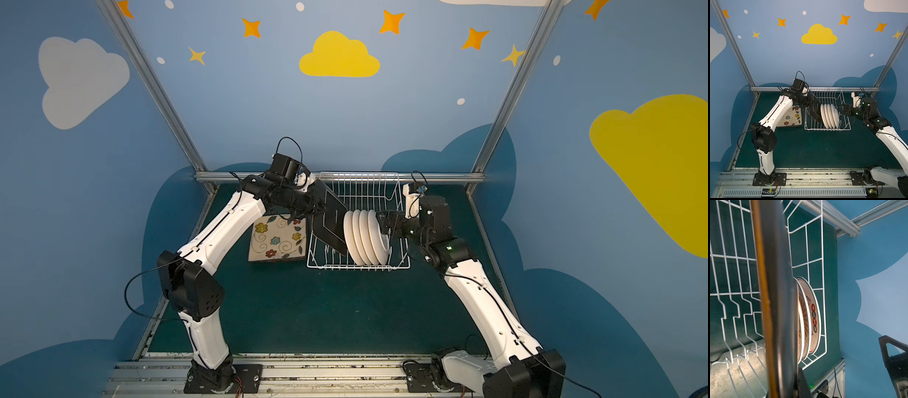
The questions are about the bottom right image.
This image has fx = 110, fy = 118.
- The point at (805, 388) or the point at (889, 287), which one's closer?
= point at (805, 388)
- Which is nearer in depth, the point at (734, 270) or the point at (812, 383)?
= point at (734, 270)
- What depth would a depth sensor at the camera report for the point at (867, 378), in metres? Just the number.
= 0.689
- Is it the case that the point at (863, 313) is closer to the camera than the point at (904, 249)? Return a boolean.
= False
